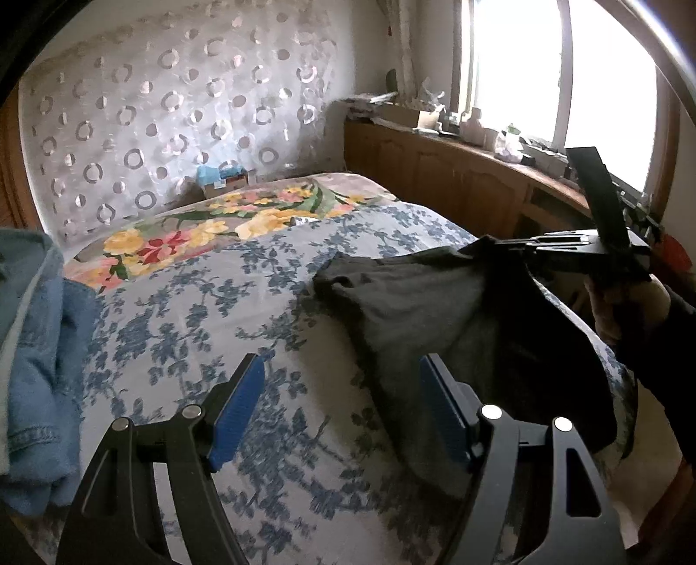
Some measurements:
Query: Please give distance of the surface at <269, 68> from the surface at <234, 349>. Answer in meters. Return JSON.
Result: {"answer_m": 1.888}
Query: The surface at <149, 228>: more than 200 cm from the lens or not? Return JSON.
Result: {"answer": false}
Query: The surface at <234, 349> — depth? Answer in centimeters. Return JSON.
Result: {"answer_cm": 21.2}
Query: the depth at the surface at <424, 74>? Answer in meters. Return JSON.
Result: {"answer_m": 1.390}
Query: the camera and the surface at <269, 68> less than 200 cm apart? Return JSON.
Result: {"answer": true}
